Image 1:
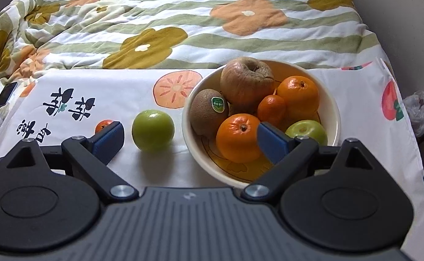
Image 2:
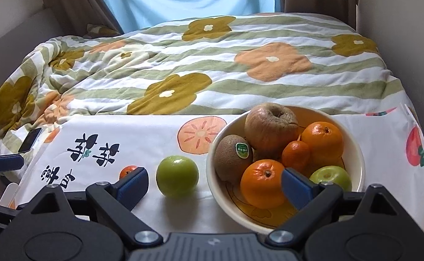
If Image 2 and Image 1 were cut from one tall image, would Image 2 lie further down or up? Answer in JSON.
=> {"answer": "up"}
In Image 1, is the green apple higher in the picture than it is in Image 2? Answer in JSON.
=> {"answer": "yes"}
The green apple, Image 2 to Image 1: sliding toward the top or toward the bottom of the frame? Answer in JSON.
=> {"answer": "toward the top"}
